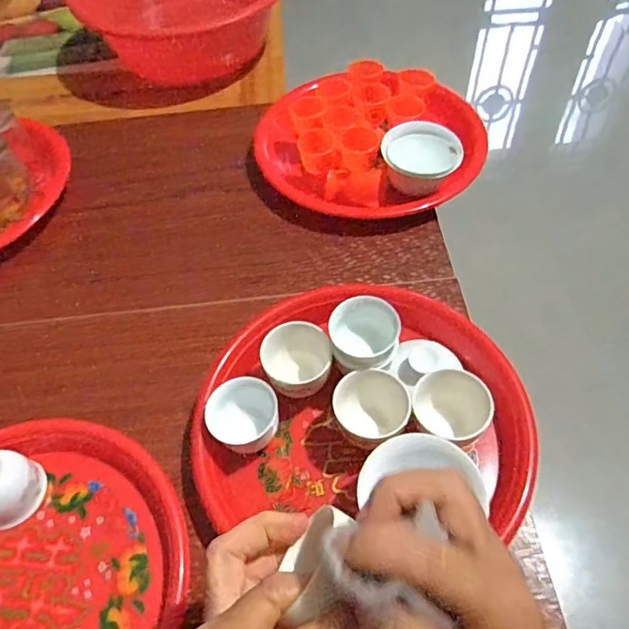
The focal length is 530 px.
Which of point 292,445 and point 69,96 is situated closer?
point 292,445

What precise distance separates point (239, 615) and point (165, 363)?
281mm

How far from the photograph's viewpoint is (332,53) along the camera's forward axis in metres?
2.215

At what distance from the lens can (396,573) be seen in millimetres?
204

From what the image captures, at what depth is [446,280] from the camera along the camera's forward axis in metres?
0.507

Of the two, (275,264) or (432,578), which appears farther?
(275,264)

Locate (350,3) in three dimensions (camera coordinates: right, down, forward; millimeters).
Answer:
(138, -1187, 2021)

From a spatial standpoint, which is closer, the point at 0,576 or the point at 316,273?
the point at 0,576

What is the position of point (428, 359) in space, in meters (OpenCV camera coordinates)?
(0.092, 0.036, 0.428)

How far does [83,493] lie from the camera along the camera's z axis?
411mm

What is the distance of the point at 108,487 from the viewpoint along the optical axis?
1.348 feet

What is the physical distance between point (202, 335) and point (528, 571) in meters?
0.321

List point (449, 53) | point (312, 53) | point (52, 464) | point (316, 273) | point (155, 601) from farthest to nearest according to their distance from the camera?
point (312, 53) → point (449, 53) → point (316, 273) → point (52, 464) → point (155, 601)

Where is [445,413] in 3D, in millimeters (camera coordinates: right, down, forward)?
(104, 78, 419)

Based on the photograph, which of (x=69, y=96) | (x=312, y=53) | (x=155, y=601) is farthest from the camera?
(x=312, y=53)

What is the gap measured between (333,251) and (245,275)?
9.2 cm

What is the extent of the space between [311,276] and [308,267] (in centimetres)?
1.4

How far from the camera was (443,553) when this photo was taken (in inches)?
8.14

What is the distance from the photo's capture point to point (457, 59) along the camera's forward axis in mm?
2008

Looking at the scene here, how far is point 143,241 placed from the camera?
57.6cm

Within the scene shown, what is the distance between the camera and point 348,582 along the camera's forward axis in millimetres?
207

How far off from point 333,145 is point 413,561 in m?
0.444

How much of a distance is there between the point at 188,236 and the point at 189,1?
45.3 centimetres
